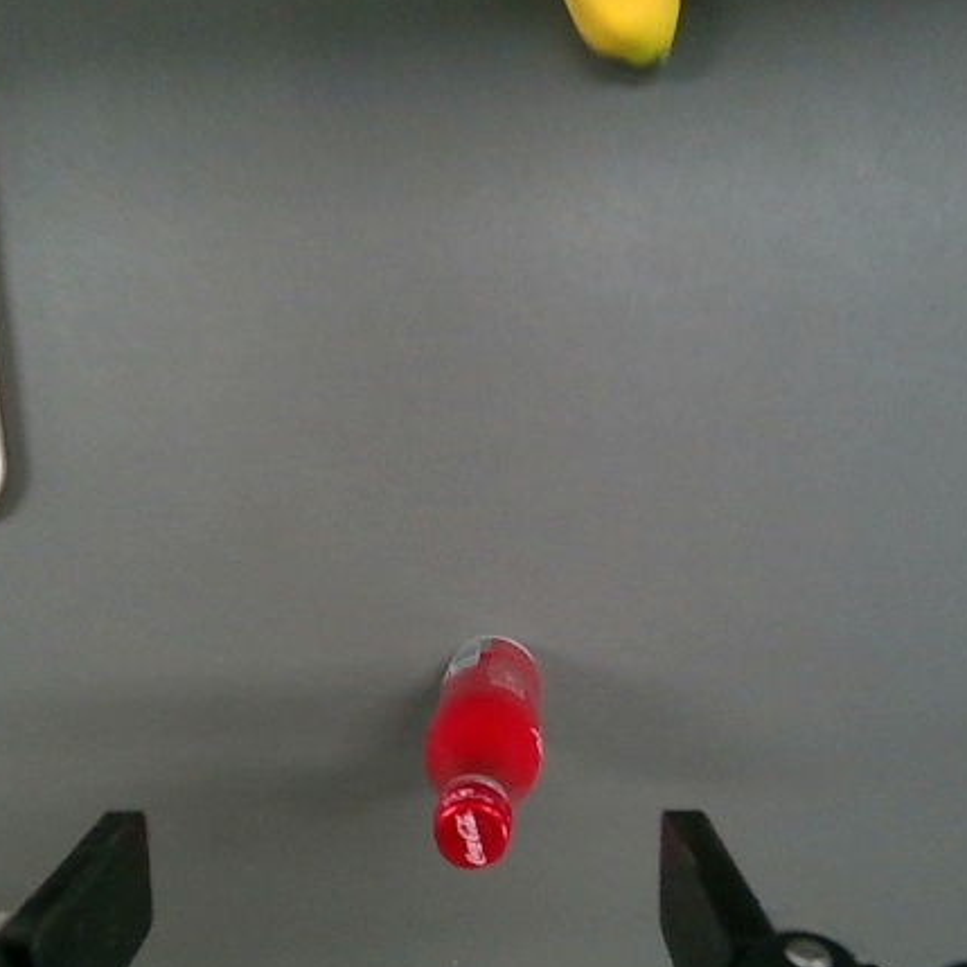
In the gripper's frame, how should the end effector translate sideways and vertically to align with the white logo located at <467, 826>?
Right 0.015 m, down 0.075 m.
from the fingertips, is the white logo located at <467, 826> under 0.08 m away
No.
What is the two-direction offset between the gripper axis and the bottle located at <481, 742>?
Right 0.022 m, down 0.061 m.
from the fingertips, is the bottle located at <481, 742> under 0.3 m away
Yes.
